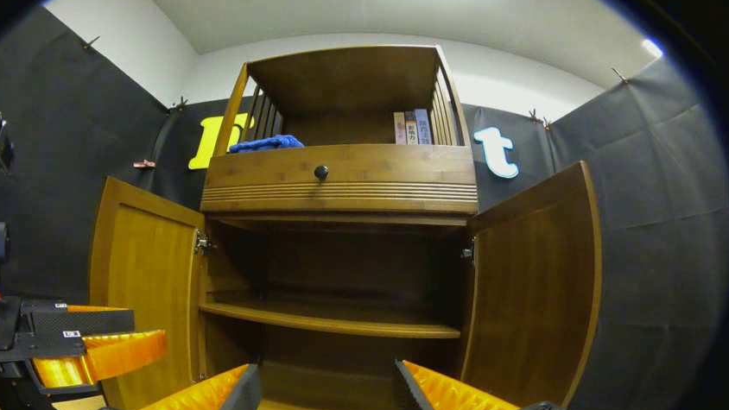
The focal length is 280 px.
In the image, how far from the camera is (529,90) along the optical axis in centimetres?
156.9

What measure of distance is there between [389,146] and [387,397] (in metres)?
0.701

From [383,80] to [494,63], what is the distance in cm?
150.3

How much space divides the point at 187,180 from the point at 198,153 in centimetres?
15.7

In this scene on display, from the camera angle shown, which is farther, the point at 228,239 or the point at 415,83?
the point at 415,83

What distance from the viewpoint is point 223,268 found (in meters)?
0.588

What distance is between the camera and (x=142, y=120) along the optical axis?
0.957 meters

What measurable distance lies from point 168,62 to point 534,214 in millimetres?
2637

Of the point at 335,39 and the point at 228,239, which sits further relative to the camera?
the point at 335,39

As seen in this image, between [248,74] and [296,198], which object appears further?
[248,74]

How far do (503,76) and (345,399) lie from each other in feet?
7.338

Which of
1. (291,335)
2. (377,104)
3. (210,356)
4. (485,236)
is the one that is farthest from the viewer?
(377,104)

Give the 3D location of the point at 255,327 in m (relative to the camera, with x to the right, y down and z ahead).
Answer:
(-0.333, 0.428, 0.728)

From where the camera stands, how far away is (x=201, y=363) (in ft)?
1.441

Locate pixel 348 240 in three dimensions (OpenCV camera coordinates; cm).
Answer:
(-4.9, 12.5, 85.8)

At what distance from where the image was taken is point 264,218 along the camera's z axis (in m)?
0.515

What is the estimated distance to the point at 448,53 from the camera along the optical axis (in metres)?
1.729

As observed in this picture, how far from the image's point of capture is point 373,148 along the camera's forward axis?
1.754 ft

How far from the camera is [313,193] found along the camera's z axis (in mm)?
508

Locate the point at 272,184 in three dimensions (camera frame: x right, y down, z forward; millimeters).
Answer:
(-180, -50, 526)

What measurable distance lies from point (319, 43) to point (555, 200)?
2.278 meters

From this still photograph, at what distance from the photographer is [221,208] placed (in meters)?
0.517

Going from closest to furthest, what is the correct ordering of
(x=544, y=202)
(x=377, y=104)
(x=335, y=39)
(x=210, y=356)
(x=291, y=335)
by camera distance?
1. (x=544, y=202)
2. (x=210, y=356)
3. (x=291, y=335)
4. (x=377, y=104)
5. (x=335, y=39)
